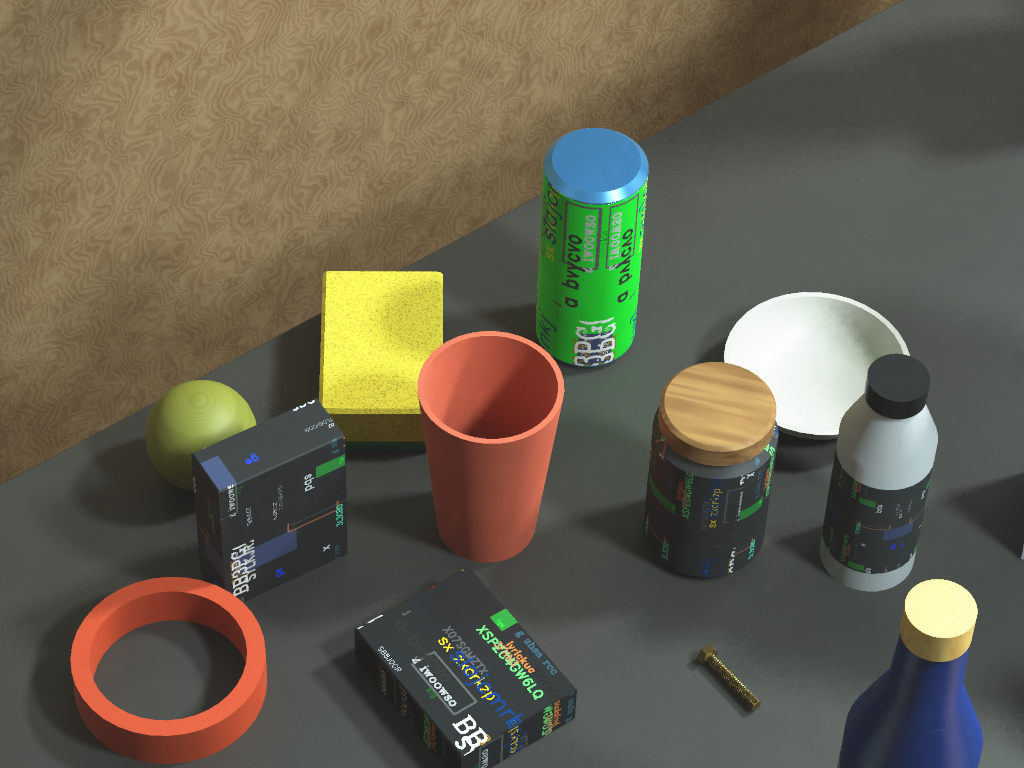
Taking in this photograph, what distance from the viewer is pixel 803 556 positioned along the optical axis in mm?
1648

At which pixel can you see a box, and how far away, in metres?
(271, 501), 1.573 metres

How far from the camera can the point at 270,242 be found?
85.27 inches

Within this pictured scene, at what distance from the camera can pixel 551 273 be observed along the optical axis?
5.506 ft

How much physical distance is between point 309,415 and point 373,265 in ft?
2.26

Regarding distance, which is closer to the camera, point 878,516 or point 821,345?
point 878,516

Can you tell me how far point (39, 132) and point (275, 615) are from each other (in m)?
0.46

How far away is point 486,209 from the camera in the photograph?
7.552 ft

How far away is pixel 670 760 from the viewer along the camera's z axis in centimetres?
156.7

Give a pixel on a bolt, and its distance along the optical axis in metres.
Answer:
(727,676), 1.591 metres

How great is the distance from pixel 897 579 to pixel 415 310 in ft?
0.95

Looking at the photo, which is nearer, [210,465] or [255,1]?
[210,465]

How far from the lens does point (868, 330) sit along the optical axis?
67.94 inches

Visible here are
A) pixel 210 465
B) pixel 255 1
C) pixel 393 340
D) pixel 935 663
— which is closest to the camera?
pixel 935 663

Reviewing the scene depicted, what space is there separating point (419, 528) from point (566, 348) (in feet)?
0.44

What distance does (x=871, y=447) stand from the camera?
1558 millimetres

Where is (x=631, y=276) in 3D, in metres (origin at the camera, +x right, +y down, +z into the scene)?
(0.062, -0.056, 1.681)

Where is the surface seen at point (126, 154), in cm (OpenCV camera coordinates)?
(-23.8, -14.2, 201.3)

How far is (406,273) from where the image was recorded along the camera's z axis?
1722mm
